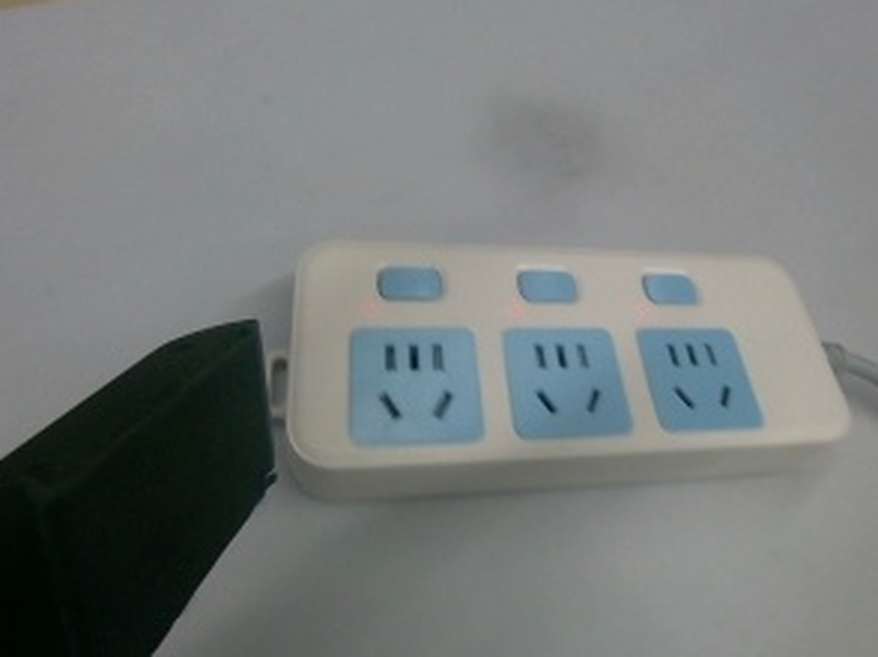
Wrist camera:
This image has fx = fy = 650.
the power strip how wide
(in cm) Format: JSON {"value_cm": 7.3}
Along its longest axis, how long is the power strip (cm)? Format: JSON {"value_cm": 16.5}
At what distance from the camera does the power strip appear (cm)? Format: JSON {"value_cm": 18.2}
